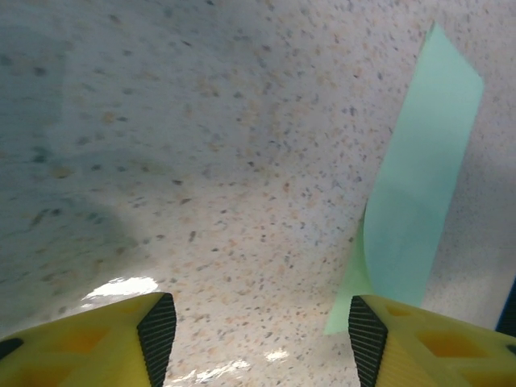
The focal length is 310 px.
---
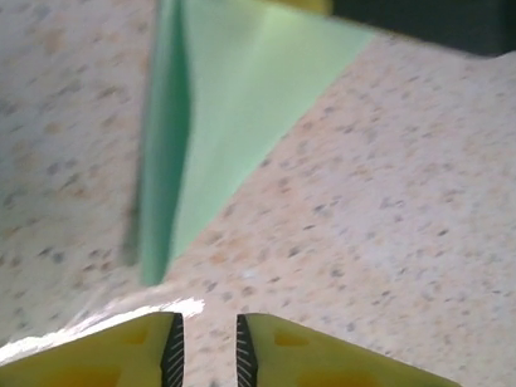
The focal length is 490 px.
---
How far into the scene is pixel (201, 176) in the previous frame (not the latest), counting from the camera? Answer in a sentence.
The z-distance from the camera to pixel (201, 176) in the previous frame (not the latest) is 11.2 cm.
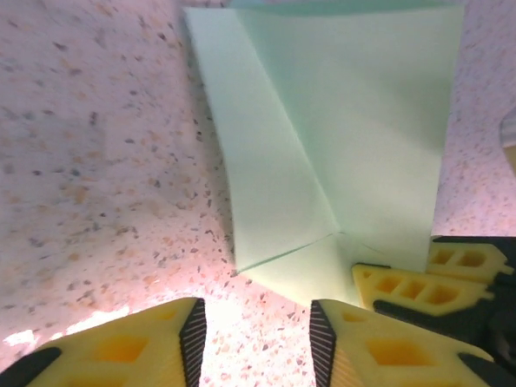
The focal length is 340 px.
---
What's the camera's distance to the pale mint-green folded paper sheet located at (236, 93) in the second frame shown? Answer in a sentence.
From where the picture was taken, the pale mint-green folded paper sheet located at (236, 93) in the second frame shown is about 14.3 cm away.
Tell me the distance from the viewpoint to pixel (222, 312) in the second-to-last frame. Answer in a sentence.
The camera sees pixel (222, 312) in the second-to-last frame at a depth of 15.2 cm.
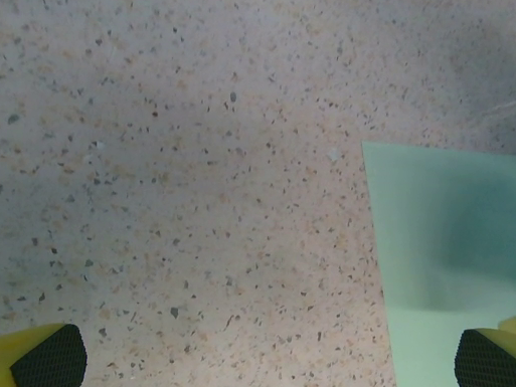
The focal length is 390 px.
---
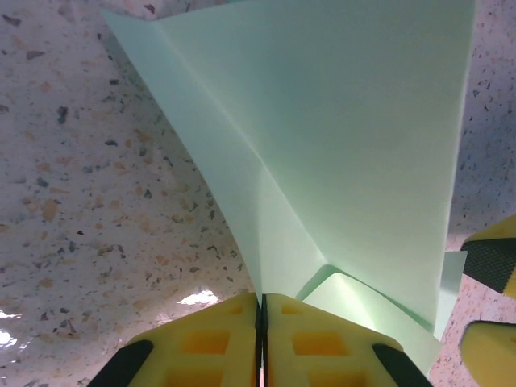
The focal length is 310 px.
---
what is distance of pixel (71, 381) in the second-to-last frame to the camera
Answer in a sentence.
Looking through the camera, pixel (71, 381) in the second-to-last frame is about 8.7 cm away.
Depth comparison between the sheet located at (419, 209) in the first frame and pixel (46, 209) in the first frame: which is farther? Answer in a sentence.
Of the sheet located at (419, 209) in the first frame and pixel (46, 209) in the first frame, the more distant from the viewpoint is the sheet located at (419, 209) in the first frame.
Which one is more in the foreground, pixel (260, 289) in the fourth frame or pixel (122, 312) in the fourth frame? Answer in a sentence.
Looking at pixel (260, 289) in the fourth frame and pixel (122, 312) in the fourth frame, what sits nearer the lens is pixel (122, 312) in the fourth frame.
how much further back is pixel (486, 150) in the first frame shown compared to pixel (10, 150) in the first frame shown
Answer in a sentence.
Pixel (486, 150) in the first frame shown is farther from the camera than pixel (10, 150) in the first frame shown by 20.9 cm.
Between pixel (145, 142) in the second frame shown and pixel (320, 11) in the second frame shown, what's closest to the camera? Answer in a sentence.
Between pixel (145, 142) in the second frame shown and pixel (320, 11) in the second frame shown, the one that comes first in depth is pixel (320, 11) in the second frame shown.
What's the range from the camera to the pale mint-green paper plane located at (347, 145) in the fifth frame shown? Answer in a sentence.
The pale mint-green paper plane located at (347, 145) in the fifth frame shown appears at a camera distance of 11.5 cm.
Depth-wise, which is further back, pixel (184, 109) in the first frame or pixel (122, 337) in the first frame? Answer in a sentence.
Of pixel (184, 109) in the first frame and pixel (122, 337) in the first frame, the more distant from the viewpoint is pixel (184, 109) in the first frame.
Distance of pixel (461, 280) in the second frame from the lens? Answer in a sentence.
The distance from the camera to pixel (461, 280) in the second frame is 24.0 cm.
